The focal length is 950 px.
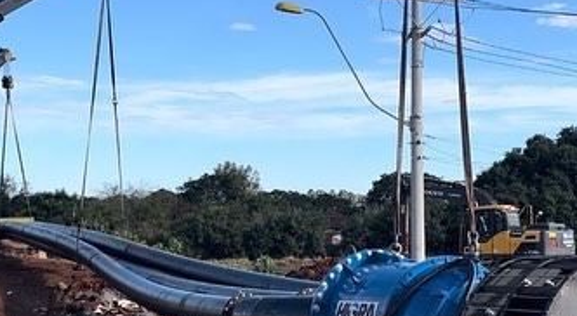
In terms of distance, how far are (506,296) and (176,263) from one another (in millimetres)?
12310

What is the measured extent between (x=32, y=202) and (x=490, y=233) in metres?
27.4

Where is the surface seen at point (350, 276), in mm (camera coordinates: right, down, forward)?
(549, 1060, 8411)

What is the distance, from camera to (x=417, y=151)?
2157 cm

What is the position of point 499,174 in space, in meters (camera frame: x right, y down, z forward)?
(11.08, 0.89, 50.14)

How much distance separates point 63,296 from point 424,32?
34.4ft

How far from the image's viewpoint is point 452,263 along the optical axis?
7.21 metres

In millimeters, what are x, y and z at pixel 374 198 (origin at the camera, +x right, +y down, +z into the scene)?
(5283, 2523, 58396)

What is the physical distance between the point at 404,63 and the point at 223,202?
151 ft

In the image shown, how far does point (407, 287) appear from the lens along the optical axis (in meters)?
7.27

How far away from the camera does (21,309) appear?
18154mm

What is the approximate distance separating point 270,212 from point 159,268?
1019 inches

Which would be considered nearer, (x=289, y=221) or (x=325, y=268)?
(x=325, y=268)

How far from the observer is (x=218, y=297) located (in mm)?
11566

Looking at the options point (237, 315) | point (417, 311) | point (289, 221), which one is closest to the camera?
point (417, 311)

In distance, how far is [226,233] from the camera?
42.3m

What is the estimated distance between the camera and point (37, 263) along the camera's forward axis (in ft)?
80.7

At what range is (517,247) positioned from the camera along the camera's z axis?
27.7m

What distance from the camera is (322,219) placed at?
150 ft

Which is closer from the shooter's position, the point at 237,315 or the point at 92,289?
the point at 237,315

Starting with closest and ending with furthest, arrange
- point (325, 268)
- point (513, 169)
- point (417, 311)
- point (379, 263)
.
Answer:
point (417, 311) → point (379, 263) → point (325, 268) → point (513, 169)

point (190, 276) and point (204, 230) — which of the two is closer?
point (190, 276)

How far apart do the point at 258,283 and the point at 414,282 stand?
6501mm
